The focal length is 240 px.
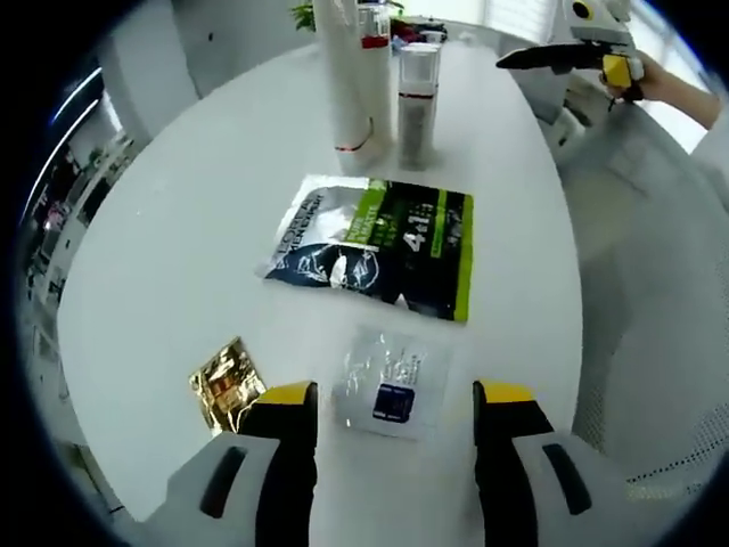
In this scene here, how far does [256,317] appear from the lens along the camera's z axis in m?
0.156

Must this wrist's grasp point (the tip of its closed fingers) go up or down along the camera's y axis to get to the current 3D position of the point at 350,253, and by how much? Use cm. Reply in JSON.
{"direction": "up", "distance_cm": 7.1}

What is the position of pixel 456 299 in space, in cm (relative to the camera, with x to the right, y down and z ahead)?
(4.7, 1.2, 16.0)

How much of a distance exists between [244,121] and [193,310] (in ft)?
1.215

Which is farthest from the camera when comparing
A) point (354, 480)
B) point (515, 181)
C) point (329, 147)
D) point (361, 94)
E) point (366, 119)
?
point (329, 147)

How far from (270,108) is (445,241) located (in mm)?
424

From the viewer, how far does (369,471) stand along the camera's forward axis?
4.44 inches

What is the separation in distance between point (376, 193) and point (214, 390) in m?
0.208

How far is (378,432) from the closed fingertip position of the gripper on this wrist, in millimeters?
40

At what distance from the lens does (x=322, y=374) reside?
140 mm

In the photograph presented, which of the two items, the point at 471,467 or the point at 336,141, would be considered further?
the point at 336,141

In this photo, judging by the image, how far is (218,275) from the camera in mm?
172

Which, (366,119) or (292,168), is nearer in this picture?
(366,119)

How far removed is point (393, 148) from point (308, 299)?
0.187 metres

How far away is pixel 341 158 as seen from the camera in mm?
201

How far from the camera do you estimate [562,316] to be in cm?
15.4

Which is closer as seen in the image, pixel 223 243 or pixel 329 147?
pixel 223 243

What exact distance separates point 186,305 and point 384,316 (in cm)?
17.9

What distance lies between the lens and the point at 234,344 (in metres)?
0.147

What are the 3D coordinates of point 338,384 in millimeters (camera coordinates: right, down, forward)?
(-30, 64, 138)

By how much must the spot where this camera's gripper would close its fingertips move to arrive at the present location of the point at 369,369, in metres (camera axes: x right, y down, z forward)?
(-0.009, 0.004, 0.018)

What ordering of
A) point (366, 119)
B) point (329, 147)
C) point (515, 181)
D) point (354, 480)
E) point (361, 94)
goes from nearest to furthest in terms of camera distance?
point (354, 480), point (361, 94), point (366, 119), point (515, 181), point (329, 147)

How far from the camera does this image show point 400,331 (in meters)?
0.153

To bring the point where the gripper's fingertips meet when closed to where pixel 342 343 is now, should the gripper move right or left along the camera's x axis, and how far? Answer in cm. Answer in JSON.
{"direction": "left", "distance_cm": 2.7}

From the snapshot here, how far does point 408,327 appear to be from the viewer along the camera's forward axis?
154 millimetres

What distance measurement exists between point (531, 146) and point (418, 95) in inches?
8.57

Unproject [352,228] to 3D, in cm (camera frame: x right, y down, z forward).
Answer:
(-2.7, -4.1, 18.3)
